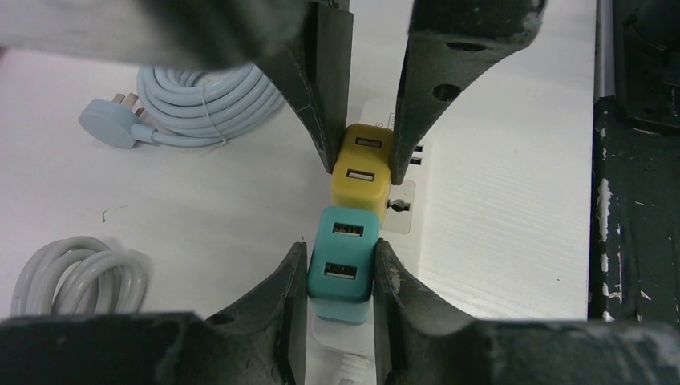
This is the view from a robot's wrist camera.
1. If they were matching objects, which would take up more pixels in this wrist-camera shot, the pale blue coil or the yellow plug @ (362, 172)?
the yellow plug
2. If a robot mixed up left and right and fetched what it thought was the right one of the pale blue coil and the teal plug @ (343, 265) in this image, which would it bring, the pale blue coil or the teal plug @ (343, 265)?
the pale blue coil
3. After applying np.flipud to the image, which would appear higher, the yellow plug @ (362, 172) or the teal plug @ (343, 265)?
the teal plug
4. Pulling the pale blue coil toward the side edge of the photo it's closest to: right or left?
left
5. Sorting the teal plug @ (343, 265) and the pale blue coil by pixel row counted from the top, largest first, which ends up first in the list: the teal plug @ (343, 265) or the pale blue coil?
the teal plug
